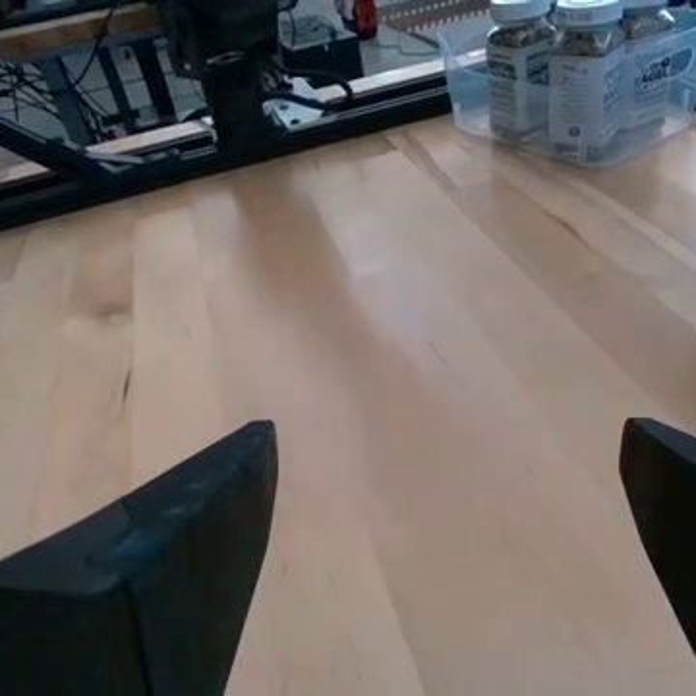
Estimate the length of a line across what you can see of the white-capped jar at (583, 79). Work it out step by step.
True size ≈ 5.0 cm
Edge pixels: (549, 79), (621, 81)
Size in the image = √((621 − 549)² + (81 − 79)²) = 72 px
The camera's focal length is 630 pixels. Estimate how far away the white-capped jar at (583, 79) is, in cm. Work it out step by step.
Distance = focal length × true size ÷ size in the image = 630 × 5.0 ÷ 72 = 43.8 cm
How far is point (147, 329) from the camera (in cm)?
39.4
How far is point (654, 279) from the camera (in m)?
0.358
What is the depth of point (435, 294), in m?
0.378
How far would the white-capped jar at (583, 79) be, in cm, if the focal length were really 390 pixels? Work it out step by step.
Distance = focal length × true size ÷ size in the image = 390 × 5.0 ÷ 72 = 27.1 cm
